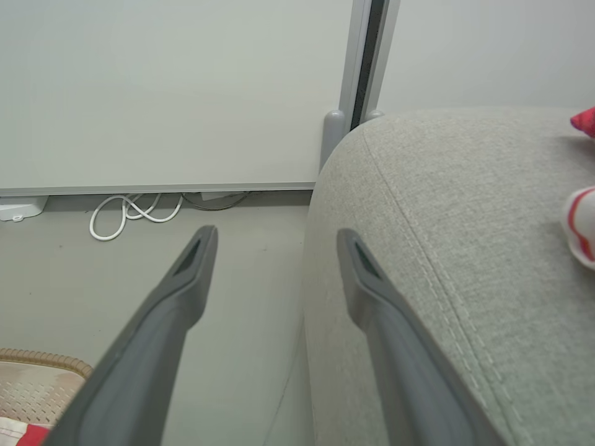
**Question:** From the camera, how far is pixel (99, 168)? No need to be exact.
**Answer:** 24 inches.

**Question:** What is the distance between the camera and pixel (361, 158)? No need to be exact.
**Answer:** About 10 inches.

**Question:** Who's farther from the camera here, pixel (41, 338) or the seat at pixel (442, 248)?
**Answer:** My answer is pixel (41, 338).

